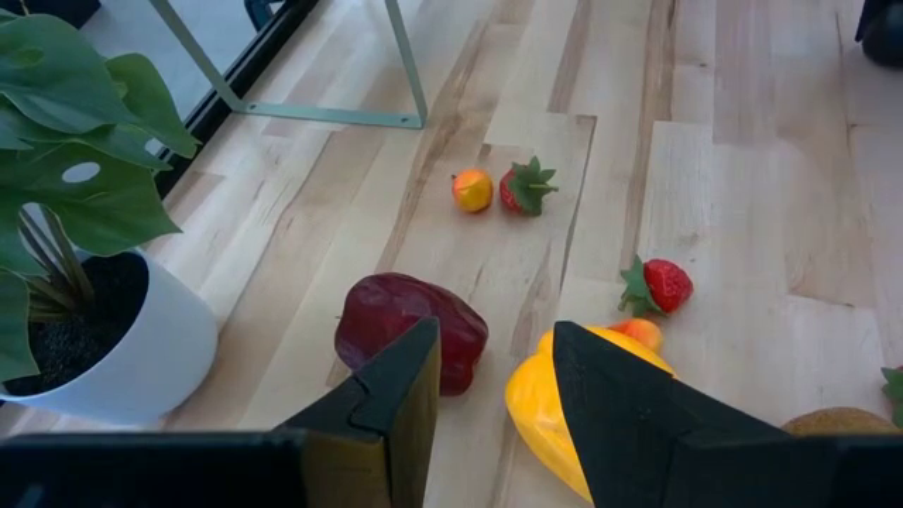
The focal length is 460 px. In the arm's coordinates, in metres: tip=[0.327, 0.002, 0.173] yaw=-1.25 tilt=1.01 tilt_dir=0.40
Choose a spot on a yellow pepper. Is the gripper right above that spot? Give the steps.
Yellow pepper: at (531, 392)
Where the gripper would land: (512, 484)
Offset right in the image ≈ 0.011 m
Offset up in the image ≈ 0.027 m
Image right, in the arm's axes = (cos(yaw), sin(yaw)) = (cos(-1.25), sin(-1.25)) = (0.315, -0.949)
Image up, in the arm's axes = (-sin(yaw), cos(yaw)) = (0.949, 0.315)
Move = offset right × image right + offset up × image up = 0.011 × (0.315, -0.949) + 0.027 × (0.949, 0.315) = (0.029, -0.002) m
Goal = tip + move = (0.327, 0.002) + (0.029, -0.002) = (0.356, 0.000) m
Length of the move = √(0.029² + (-0.002)²) = 0.029 m
Lined up (within 0.02 m)? 0.029 ≥ 0.02, so no
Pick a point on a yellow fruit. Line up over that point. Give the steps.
Yellow fruit: at (471, 188)
Where the gripper would land: (512, 484)
Offset right in the image ≈ -0.015 m
Offset up in the image ≈ 0.186 m
Image right, in the arm's axes = (cos(yaw), sin(yaw)) = (cos(-1.25), sin(-1.25)) = (0.315, -0.949)
Image up, in the arm's axes = (-sin(yaw), cos(yaw)) = (0.949, 0.315)
Move = offset right × image right + offset up × image up = -0.015 × (0.315, -0.949) + 0.186 × (0.949, 0.315) = (0.172, 0.073) m
Goal = tip + move = (0.327, 0.002) + (0.172, 0.073) = (0.499, 0.075) m
Length of the move = √(0.172² + 0.073²) = 0.187 m
Lined up already (within 0.02 m)? 0.187 ≥ 0.02, so no
